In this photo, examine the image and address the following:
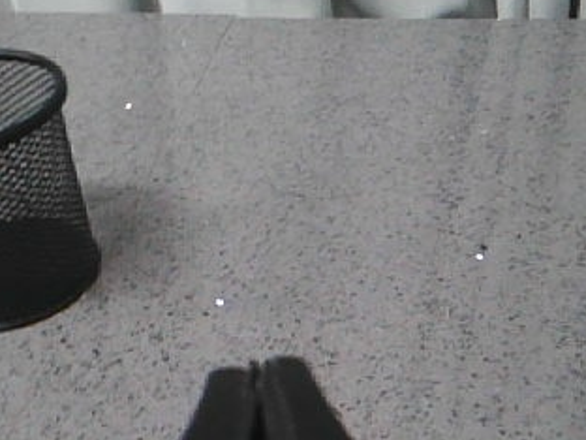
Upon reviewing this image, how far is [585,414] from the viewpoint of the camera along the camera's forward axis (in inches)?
13.70

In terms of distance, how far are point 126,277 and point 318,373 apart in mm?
111

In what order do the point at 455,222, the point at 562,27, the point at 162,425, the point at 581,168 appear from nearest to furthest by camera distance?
the point at 162,425
the point at 455,222
the point at 581,168
the point at 562,27

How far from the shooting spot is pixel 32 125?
0.368m

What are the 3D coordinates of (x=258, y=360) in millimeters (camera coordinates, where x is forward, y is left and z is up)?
(382, 14, -58)

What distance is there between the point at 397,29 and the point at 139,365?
1.103ft

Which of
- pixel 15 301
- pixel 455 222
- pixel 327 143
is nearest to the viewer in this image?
pixel 15 301

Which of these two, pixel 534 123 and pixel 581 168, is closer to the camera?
pixel 581 168

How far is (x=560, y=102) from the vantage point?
53.2 centimetres

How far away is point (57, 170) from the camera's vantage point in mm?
395

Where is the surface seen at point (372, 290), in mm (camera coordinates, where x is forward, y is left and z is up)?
(411, -35, -31)

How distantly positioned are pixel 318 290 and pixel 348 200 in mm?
71

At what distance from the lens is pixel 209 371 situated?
0.376 meters

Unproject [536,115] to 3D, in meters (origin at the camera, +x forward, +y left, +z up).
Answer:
(0.523, -0.137, 0.059)

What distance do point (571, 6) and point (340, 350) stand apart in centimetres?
40.1

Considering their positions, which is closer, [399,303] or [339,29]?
[399,303]

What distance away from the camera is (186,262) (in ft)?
1.429

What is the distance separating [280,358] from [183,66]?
0.509 metres

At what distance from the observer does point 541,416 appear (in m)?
0.348

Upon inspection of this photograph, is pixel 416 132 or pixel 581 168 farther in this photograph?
pixel 416 132

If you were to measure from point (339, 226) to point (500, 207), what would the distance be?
79 mm

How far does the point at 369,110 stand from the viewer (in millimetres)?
542

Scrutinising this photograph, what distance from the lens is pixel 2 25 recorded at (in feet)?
2.226
